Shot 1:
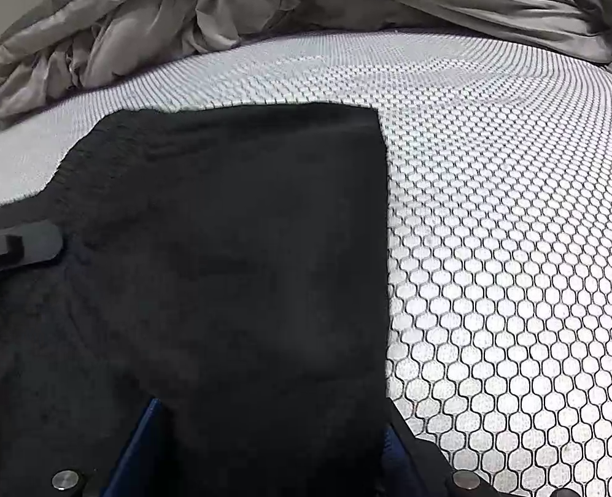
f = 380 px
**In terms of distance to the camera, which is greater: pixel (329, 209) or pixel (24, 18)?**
pixel (24, 18)

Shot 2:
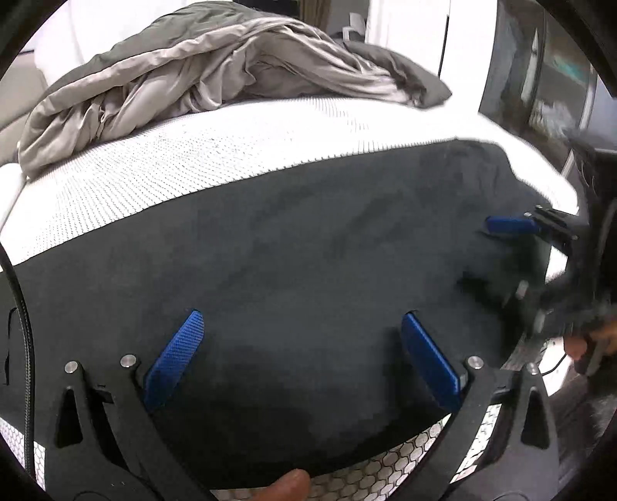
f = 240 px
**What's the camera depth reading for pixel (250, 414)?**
0.107 m

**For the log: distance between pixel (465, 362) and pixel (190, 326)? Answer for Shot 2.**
0.124 m

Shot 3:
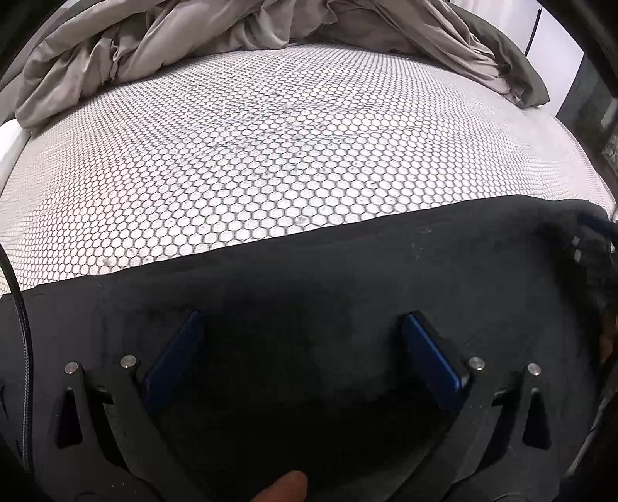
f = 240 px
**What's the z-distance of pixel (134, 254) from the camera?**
0.124 m

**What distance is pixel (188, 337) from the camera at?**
0.098 m

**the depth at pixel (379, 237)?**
0.135 m

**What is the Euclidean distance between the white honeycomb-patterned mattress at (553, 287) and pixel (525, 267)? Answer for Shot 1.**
0.018 m

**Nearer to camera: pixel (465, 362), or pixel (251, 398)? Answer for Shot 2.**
pixel (465, 362)

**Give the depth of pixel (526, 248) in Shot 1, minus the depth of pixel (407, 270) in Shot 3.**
0.049 m

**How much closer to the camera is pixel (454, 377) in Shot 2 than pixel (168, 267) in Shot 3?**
0.061 m

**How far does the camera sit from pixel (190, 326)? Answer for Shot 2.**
0.106 m

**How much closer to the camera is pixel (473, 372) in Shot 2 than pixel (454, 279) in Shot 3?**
0.066 m

